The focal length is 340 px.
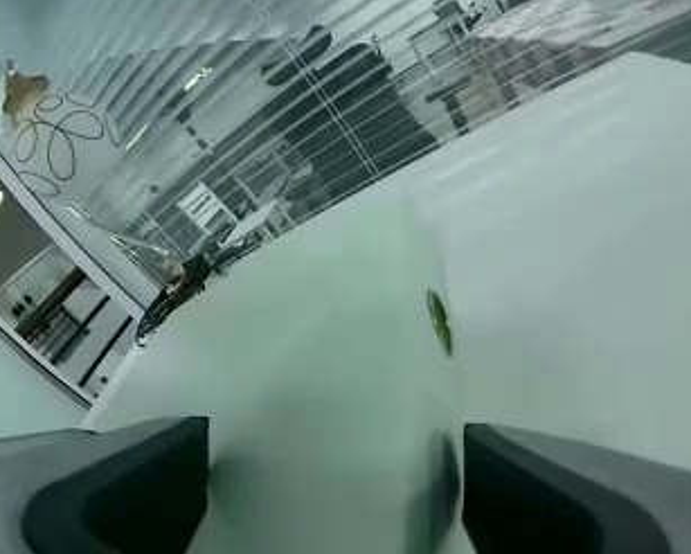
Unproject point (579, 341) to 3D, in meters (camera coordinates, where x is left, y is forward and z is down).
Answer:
(-0.100, 0.130, 0.028)

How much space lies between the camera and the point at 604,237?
0.507 feet

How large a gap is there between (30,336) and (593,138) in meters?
1.847

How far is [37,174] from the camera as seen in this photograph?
277 millimetres

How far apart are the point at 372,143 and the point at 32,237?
4.270 m

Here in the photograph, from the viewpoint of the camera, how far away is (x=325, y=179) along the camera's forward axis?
16.65 inches

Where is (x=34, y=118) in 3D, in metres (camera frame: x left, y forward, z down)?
(0.329, 0.262, -0.165)

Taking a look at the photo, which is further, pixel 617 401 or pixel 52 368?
pixel 52 368

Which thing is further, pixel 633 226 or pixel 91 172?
pixel 91 172

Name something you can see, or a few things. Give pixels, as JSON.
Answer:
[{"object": "board", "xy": [322, 390]}]

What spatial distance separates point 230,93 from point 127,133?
0.173 meters

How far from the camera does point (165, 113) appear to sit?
388 mm

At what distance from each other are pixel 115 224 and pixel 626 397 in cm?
64.6

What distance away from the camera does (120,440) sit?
6.0 cm

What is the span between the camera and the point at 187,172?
43.8cm

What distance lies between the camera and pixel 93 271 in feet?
1.860

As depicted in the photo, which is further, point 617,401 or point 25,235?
point 25,235

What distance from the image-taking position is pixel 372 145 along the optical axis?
15.32 inches
